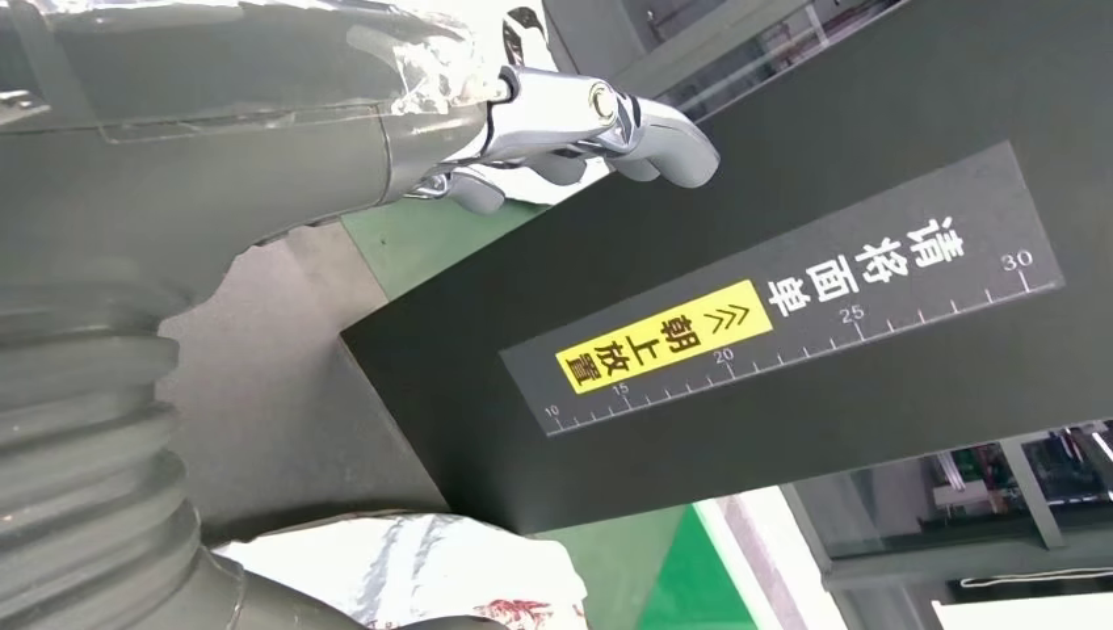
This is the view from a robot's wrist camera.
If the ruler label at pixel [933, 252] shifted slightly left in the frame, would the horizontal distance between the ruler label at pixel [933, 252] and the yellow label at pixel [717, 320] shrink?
yes
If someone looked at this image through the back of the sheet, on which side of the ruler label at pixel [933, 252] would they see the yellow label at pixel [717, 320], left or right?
right
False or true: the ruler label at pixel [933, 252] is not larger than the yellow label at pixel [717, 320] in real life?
false
